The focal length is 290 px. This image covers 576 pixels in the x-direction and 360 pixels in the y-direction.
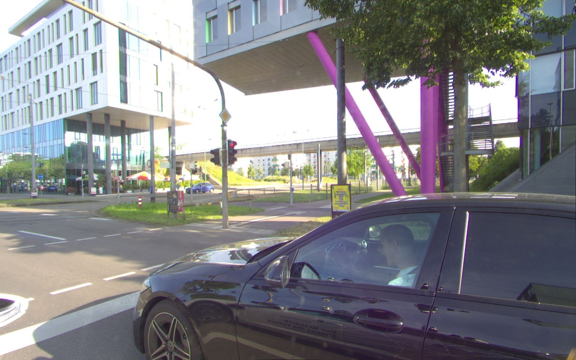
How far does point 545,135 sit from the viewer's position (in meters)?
20.3

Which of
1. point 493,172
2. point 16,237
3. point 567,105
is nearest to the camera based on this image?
point 16,237

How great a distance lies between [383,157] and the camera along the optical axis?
19016 mm

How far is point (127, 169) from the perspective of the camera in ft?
147

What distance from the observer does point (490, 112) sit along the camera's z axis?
78.5 ft

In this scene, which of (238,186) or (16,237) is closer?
(16,237)

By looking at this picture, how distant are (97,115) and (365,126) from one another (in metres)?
38.6

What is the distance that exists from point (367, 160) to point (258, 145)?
75.9 ft

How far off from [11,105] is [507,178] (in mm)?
77245

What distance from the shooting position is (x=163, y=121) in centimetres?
4547

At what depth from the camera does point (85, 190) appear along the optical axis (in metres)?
40.0

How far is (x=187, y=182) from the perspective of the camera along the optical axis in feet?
165

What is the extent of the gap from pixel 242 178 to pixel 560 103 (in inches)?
2540

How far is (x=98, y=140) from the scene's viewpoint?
153 ft

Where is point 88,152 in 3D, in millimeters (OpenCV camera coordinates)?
(-30601, -4856, 44991)

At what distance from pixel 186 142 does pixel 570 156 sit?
7102 centimetres

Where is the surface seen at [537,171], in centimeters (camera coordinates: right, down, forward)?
(1402, -77, 1656)

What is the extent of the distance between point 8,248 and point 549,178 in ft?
69.2

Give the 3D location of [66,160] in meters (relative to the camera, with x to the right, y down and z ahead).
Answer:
(-32.29, -3.50, 42.81)

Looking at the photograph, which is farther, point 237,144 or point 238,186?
point 238,186

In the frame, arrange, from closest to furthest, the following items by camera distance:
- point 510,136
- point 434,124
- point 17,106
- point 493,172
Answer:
1. point 434,124
2. point 493,172
3. point 510,136
4. point 17,106

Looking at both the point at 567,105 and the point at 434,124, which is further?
the point at 434,124

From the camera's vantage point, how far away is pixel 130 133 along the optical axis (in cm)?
5074
